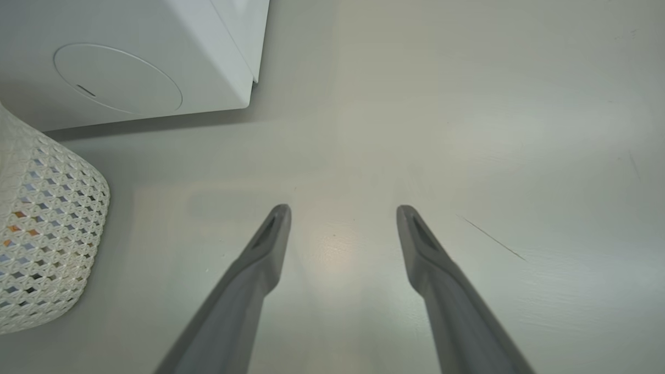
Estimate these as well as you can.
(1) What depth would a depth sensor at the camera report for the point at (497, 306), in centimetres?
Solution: approx. 22.6cm
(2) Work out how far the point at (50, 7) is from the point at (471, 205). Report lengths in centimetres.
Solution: approx. 39.4cm
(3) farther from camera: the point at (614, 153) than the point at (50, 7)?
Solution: yep
